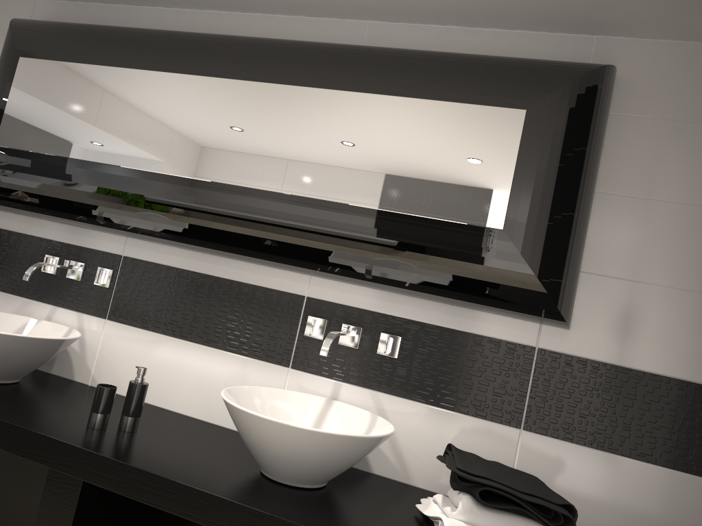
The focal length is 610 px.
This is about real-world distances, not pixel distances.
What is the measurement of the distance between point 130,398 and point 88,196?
0.86 metres

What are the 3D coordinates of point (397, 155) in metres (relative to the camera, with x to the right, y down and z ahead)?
(0.16, -0.29, 2.03)

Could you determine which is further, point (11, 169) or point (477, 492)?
point (11, 169)

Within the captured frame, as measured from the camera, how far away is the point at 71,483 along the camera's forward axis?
5.70ft

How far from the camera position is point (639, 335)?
1969 millimetres

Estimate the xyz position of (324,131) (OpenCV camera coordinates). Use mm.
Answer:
(-92, -390, 2118)

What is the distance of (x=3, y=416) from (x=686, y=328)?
216cm

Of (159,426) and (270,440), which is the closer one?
(270,440)

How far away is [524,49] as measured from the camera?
223 cm

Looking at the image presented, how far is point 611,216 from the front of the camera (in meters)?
2.05

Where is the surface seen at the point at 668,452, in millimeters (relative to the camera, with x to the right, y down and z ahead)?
(991, 653, 1895)

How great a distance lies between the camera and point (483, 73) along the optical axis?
2.01 metres

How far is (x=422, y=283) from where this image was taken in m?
2.02

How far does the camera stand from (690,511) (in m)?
1.85

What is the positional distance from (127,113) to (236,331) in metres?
0.95

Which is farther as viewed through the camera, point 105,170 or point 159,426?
point 105,170

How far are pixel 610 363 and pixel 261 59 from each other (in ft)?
5.31

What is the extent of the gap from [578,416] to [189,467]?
124 centimetres

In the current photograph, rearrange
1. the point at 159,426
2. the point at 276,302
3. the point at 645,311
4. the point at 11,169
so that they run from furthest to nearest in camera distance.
the point at 11,169 → the point at 276,302 → the point at 159,426 → the point at 645,311

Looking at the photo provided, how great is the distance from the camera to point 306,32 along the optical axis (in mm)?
2501

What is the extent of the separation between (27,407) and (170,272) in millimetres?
722

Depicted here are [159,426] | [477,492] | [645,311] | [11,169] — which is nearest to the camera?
[477,492]

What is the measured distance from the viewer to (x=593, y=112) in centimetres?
194
